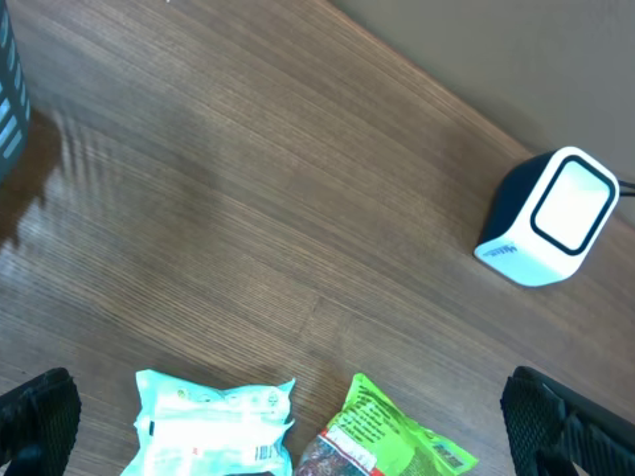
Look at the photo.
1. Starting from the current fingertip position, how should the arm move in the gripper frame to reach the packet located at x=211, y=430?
6.0 cm left / 19.0 cm down / 14.8 cm forward
